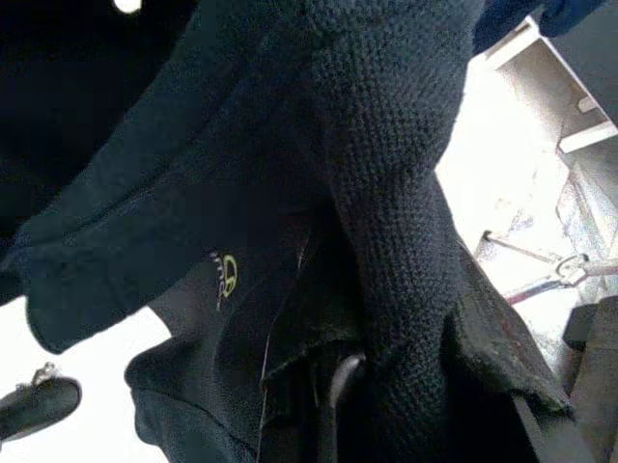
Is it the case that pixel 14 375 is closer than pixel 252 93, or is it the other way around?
pixel 252 93

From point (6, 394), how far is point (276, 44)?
744 millimetres

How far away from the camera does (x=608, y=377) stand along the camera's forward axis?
2.879 feet

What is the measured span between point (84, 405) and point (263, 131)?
0.72m

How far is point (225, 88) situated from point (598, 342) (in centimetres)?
117.3

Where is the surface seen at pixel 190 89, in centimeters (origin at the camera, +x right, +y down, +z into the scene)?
(-2.4, -2.8, 7.8)

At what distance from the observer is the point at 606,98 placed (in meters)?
0.96

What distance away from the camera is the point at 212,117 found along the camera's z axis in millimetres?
78

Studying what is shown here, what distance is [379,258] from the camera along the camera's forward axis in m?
0.06

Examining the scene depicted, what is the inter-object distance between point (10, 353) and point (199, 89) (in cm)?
71.9

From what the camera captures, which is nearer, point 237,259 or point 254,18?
point 254,18

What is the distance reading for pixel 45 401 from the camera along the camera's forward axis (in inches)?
22.65

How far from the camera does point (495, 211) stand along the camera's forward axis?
104.2 cm

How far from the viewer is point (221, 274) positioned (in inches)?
5.51

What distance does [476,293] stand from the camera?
6.2 cm

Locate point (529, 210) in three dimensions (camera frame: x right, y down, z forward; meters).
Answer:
(0.628, -0.052, 1.095)

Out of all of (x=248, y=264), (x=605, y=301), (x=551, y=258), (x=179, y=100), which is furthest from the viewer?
(x=605, y=301)

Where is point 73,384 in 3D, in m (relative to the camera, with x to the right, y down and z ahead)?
(-0.376, 0.249, 0.615)

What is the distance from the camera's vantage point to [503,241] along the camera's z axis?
3.072ft

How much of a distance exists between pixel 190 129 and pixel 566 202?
53.45 inches

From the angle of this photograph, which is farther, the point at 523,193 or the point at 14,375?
the point at 523,193

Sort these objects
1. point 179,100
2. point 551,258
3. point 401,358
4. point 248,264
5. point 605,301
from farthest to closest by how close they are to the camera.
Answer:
point 605,301 → point 551,258 → point 248,264 → point 179,100 → point 401,358

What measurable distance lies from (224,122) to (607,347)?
1.16m
